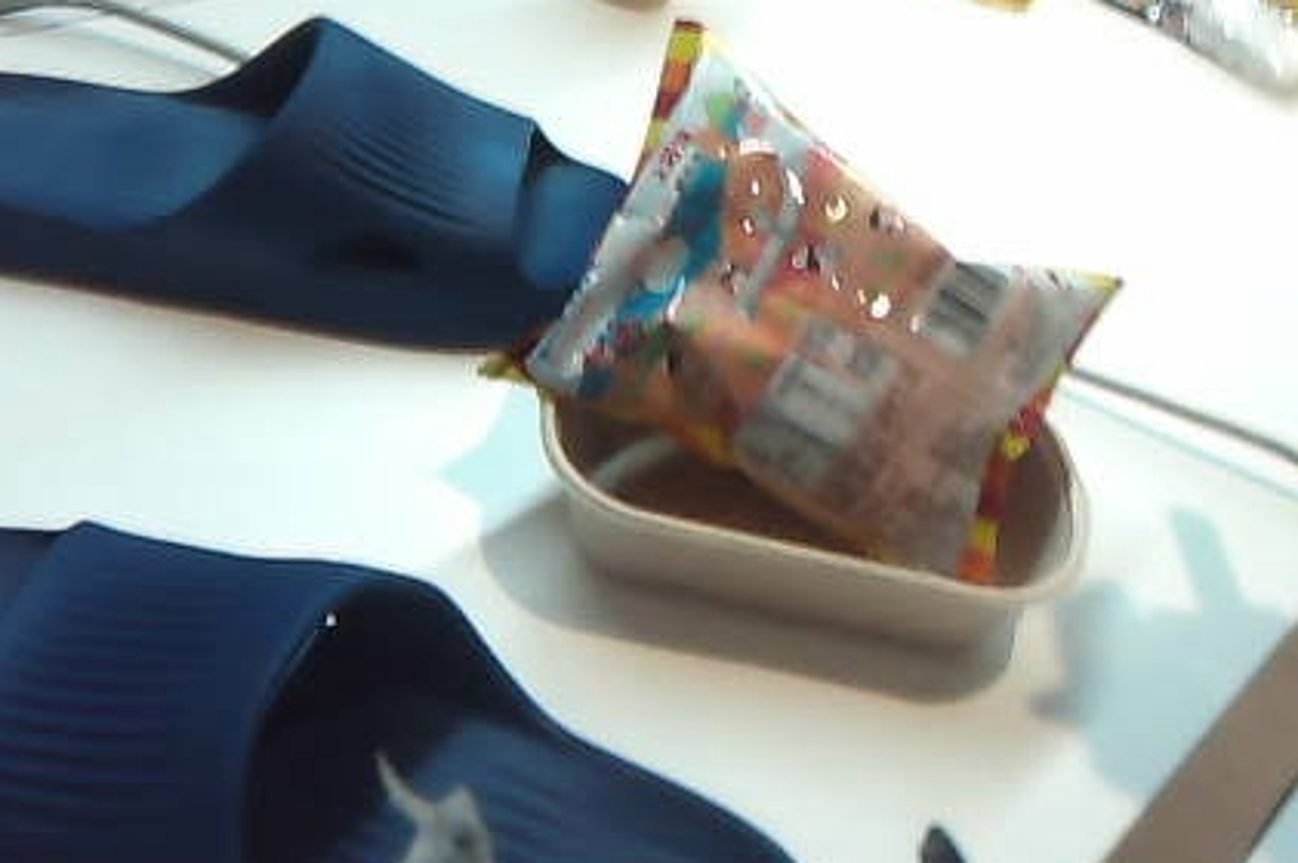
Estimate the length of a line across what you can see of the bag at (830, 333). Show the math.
True size: about 14.7 cm
Edges: (616, 211), (1007, 433)
Size in the image = sqrt((1007 - 616)^2 + (433 - 211)^2) = 450 px
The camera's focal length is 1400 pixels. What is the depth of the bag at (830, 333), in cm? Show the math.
Depth = focal length * true size / size in the image = 1400 * 14.7 / 450 = 45.7 cm
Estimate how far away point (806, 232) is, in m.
0.45
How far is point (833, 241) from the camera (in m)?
0.45
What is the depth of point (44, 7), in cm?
62.8
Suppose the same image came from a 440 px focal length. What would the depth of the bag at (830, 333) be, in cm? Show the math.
Depth = focal length * true size / size in the image = 440 * 14.7 / 450 = 14.4 cm
